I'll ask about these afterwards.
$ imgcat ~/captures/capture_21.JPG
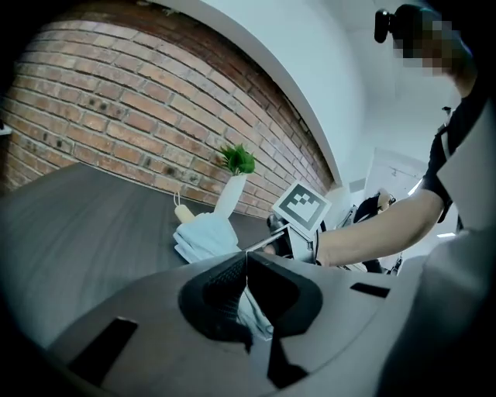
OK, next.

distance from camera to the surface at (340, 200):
47.1 in
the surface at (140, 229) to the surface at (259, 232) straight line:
18.3 in
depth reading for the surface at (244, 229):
19.7 in
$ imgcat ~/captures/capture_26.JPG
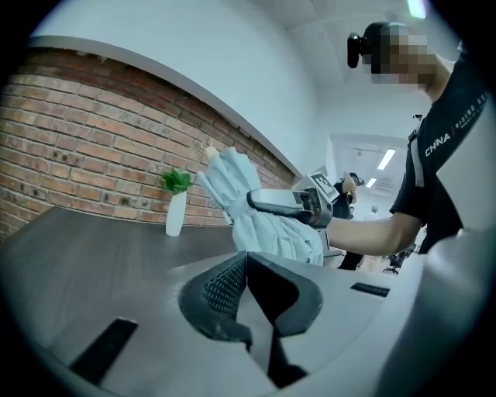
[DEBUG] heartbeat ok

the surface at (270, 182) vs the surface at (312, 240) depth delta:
39.6 in
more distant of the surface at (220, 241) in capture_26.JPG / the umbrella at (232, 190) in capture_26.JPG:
The surface at (220, 241) in capture_26.JPG
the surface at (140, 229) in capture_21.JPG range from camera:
7.9 in
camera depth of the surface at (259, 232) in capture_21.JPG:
21.4 in
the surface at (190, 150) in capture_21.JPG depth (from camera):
16.4 in
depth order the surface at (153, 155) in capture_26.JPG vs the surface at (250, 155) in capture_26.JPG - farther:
The surface at (250, 155) in capture_26.JPG
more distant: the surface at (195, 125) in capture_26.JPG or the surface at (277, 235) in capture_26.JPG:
The surface at (195, 125) in capture_26.JPG
